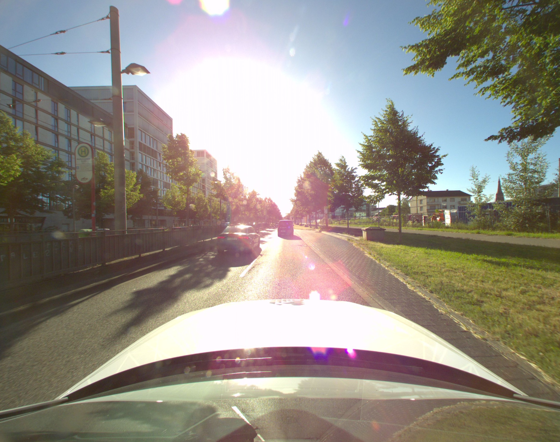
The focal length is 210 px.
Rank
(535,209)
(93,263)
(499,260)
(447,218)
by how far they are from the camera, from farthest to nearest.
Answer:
(447,218) > (535,209) > (499,260) > (93,263)

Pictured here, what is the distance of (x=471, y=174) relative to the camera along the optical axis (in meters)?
19.4

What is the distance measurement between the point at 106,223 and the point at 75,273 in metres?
60.3

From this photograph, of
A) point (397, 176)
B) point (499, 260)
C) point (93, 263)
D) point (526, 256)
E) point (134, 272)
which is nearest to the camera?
point (93, 263)

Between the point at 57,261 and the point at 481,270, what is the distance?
10.3 metres

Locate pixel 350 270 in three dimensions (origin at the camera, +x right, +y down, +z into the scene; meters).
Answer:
(2.07, 1.53, 6.46)

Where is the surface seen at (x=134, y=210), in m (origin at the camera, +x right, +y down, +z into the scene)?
(-29.50, -1.76, 41.29)

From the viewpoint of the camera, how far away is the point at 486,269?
5.63 m

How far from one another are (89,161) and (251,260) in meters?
5.91

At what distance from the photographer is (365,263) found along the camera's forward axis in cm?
720

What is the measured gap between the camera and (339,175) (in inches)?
832

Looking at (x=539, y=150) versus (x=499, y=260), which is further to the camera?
(x=539, y=150)

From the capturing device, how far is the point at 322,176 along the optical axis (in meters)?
30.0

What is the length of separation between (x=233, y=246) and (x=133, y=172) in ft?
64.8

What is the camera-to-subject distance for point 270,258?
353 inches

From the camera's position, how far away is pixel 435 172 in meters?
9.99

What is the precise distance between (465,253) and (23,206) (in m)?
39.1

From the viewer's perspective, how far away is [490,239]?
13334mm

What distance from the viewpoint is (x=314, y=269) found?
669cm

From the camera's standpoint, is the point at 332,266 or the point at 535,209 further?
the point at 535,209

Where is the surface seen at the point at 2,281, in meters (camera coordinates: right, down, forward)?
(-5.03, 1.10, 3.74)

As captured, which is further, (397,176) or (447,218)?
(447,218)

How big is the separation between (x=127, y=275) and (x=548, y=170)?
26.6 metres
